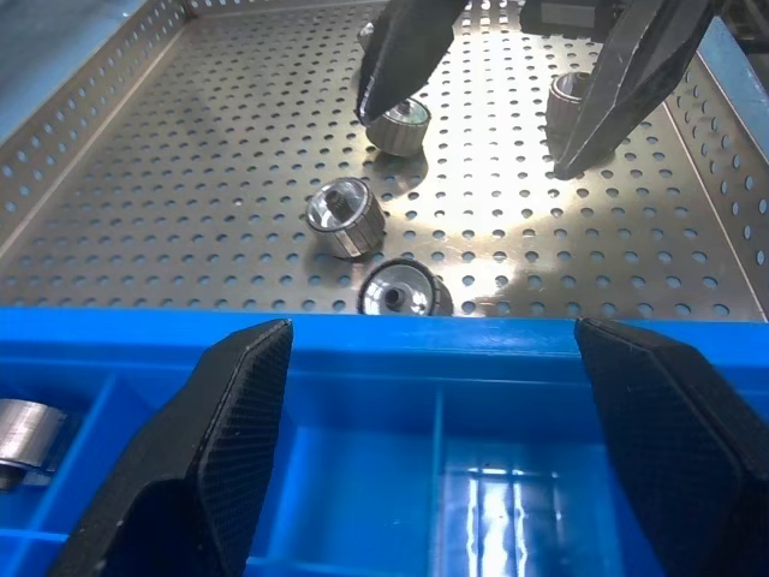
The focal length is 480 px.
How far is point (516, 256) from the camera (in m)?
0.23
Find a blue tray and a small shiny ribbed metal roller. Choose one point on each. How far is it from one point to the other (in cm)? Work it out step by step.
Blue tray: at (487, 495), depth ≈ 15.8 cm
Small shiny ribbed metal roller: at (345, 216), depth ≈ 24.2 cm
Offset across the image ≈ 11.9 cm
Depth offset = 24.2 − 15.8 = 8.4 cm
Distance = √(offset across the image² + depth offset²) = √(11.9² + 8.4²) = 14.6 cm
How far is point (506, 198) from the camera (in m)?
0.26
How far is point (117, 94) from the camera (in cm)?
38.7
